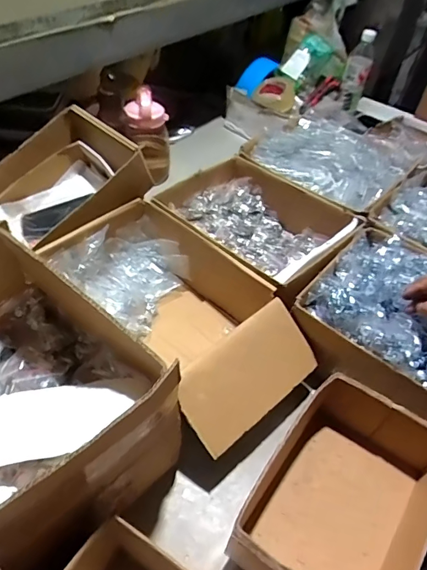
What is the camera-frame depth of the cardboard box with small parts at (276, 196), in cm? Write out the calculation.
Opposite edges: (154, 196), (358, 220)
True size parallel to the image plane ≈ 39.2 cm
Size in the image = √((358 - 154)² + (220 - 196)²) = 205 px
Focal length ≈ 440 px
Distance from the camera = focal length · true size / size in the image = 440 · 39.2 / 205 = 84.1 cm
